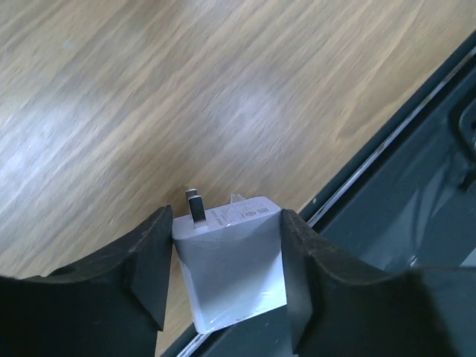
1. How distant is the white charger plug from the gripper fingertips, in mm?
21 mm
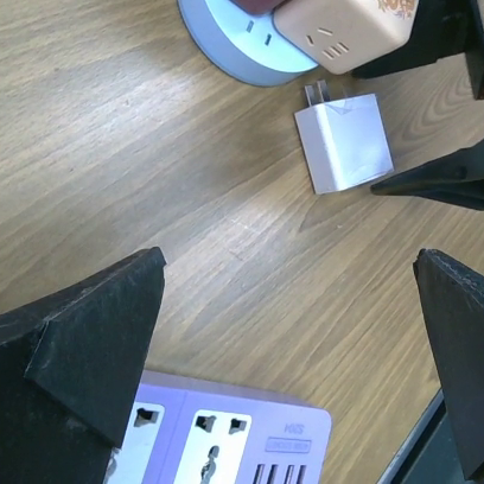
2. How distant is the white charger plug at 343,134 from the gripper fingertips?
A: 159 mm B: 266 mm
A: 159 mm
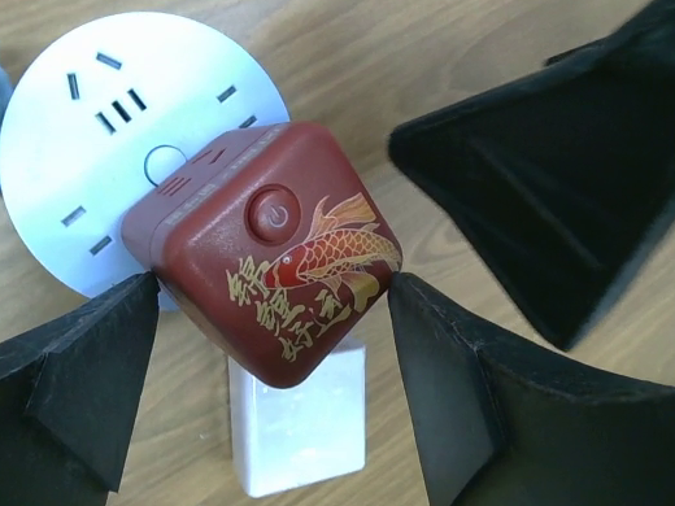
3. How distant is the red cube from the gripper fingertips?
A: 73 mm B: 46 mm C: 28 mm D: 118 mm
C: 28 mm
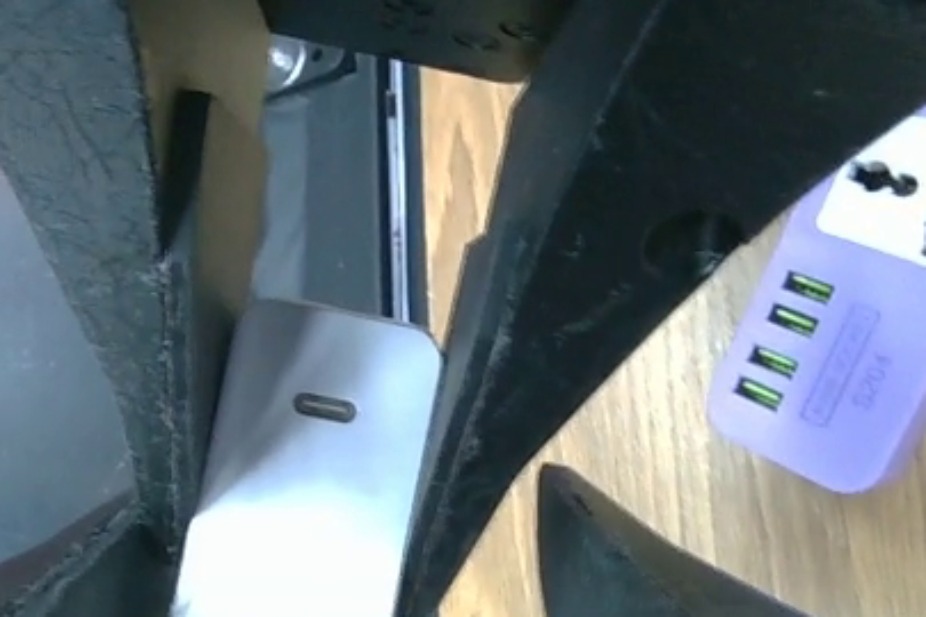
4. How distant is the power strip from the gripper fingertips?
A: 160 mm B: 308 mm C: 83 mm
A: 160 mm
